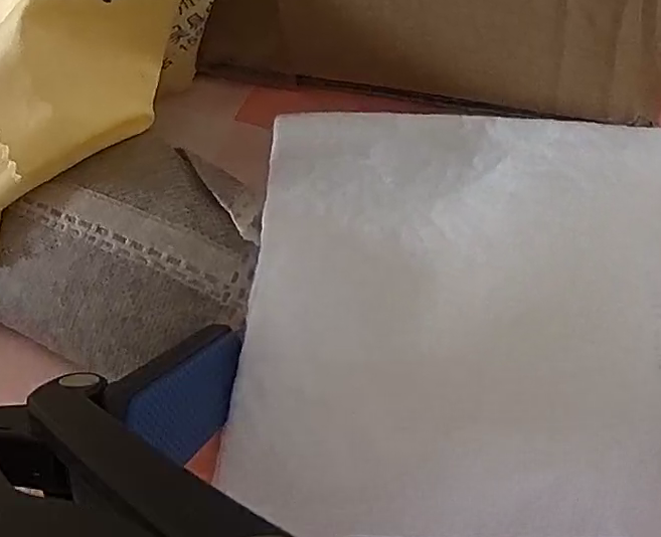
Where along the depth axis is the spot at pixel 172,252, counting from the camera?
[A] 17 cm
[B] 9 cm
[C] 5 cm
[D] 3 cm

[A]

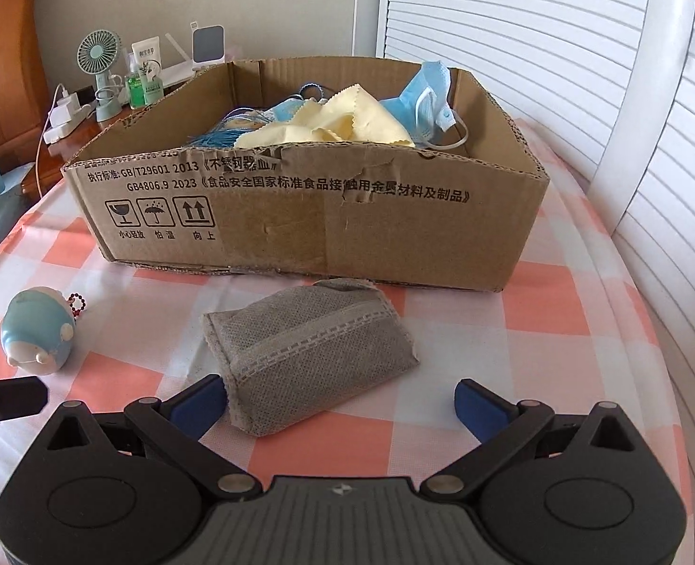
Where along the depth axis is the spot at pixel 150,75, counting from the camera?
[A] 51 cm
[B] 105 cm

[A]

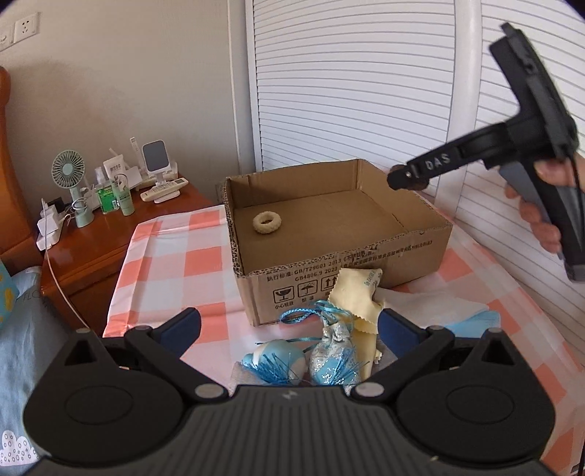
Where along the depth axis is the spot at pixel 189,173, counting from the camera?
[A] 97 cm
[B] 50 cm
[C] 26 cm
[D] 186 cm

[A]

